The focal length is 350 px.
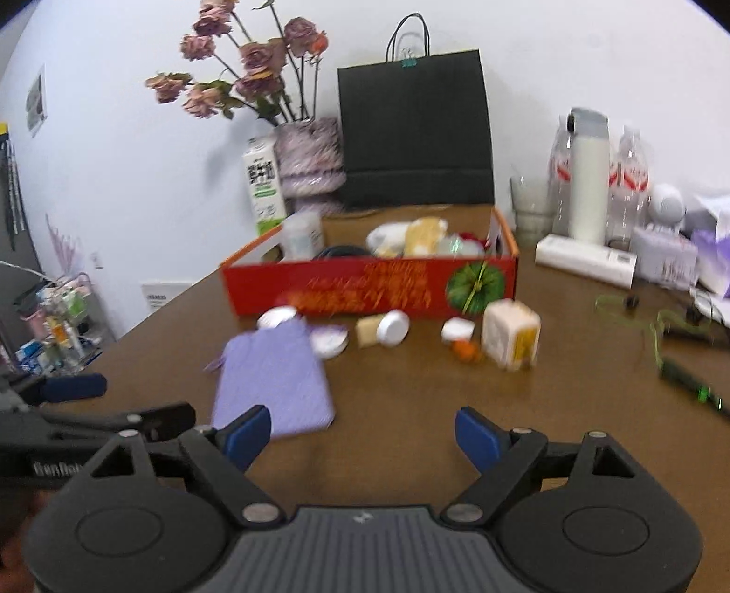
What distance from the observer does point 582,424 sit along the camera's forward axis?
202 mm

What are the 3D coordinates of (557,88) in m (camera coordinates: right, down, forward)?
(0.347, -0.391, 0.480)

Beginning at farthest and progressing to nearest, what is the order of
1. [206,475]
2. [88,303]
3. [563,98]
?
[88,303] > [563,98] > [206,475]

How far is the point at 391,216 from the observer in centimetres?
54.1

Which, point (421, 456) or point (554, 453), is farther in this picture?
point (421, 456)

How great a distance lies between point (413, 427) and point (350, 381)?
7.5 cm

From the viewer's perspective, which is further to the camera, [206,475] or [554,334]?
[554,334]

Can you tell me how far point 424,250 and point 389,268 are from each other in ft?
0.387

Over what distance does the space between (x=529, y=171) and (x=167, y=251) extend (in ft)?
3.619

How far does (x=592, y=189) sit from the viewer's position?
420mm

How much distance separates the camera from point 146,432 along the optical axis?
140 mm

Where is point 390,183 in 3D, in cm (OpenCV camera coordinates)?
(4.4, -19.7, 58.1)

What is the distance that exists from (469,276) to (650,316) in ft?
0.775

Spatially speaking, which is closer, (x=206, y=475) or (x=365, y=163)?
(x=206, y=475)

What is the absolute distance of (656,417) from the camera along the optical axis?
0.186 meters

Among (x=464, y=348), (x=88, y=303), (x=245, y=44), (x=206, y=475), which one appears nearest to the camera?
(x=206, y=475)

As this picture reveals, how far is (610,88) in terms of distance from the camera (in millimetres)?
431

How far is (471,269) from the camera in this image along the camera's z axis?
318mm

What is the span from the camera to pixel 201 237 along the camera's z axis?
968 millimetres

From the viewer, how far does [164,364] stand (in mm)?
346

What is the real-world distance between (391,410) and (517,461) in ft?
0.606

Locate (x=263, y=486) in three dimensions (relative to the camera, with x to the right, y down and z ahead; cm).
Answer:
(-6.7, 12.3, 19.6)

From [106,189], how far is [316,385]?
4.473 ft
